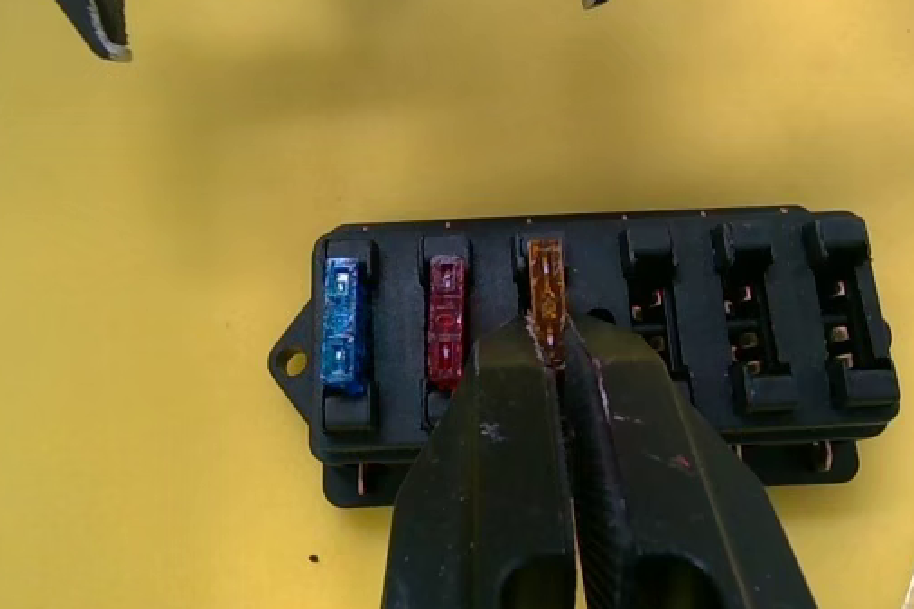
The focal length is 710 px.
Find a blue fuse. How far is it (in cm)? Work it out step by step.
Location: (345, 324)
Edges: (344, 259), (344, 394)
Size in pixels = 394 - 259 = 135 px
Real size ≈ 2.1 cm
Distance from the camera = focal length × real size / size in pixels = 710 × 2.1 / 135 = 11.0 cm
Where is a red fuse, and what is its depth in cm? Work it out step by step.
Location: (445, 324)
Edges: (444, 391), (448, 255)
Size in pixels = √((448 - 444)² + (391 - 255)²) = 136 px
Real size ≈ 2.1 cm
Distance from the camera = focal length × real size / size in pixels = 710 × 2.1 / 136 = 11.0 cm
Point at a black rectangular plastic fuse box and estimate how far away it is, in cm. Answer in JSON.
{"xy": [596, 270], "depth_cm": 11.7}
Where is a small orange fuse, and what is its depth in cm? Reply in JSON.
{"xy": [540, 281], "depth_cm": 10.9}
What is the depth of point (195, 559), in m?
0.125
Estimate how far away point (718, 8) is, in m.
0.156
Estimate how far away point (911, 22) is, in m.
0.155
